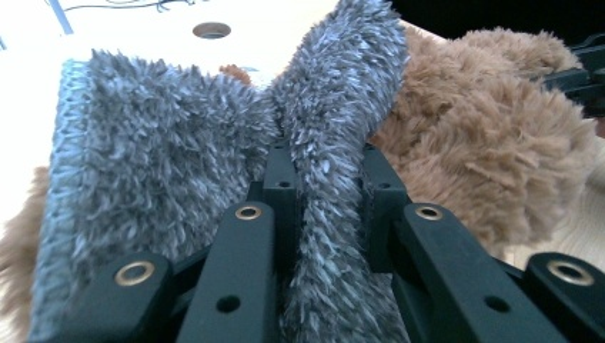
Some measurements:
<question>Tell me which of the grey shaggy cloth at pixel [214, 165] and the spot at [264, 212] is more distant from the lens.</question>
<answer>The grey shaggy cloth at pixel [214, 165] is farther.</answer>
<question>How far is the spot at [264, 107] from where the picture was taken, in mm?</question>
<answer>It's roughly 122 mm from the lens.</answer>
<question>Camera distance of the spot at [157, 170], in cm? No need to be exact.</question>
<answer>About 10 cm from the camera.</answer>
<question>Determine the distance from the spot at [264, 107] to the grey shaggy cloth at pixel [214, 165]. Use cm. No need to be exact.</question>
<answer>About 3 cm.</answer>
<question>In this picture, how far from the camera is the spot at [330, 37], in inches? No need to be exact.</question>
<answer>Approximately 4 in.</answer>
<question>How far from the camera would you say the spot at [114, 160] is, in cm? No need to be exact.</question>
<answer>Depth: 9 cm.</answer>
